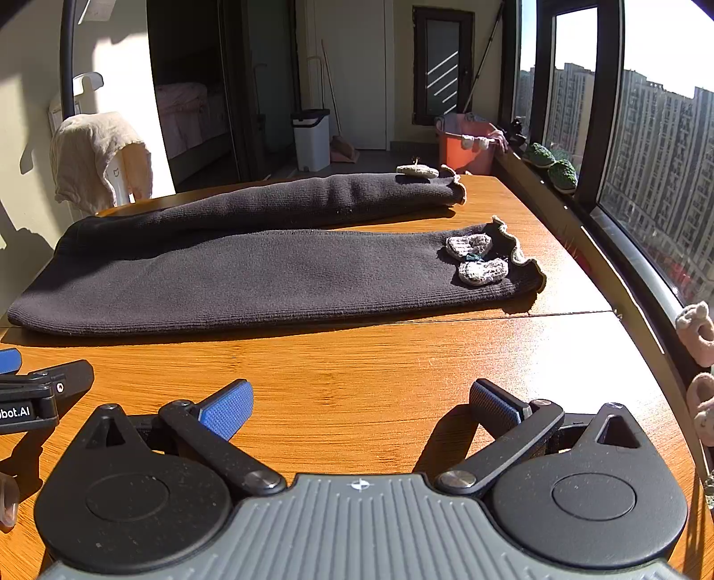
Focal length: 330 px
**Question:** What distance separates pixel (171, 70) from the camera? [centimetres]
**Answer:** around 131.7 centimetres

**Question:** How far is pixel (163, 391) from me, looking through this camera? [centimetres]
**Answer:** around 16.0 centimetres

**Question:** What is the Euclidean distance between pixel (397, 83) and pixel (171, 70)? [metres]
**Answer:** around 1.566 metres

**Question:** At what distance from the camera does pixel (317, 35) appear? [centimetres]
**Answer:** around 181.8 centimetres

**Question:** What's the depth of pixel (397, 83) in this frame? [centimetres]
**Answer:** around 206.3 centimetres

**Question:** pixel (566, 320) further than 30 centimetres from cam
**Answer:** no

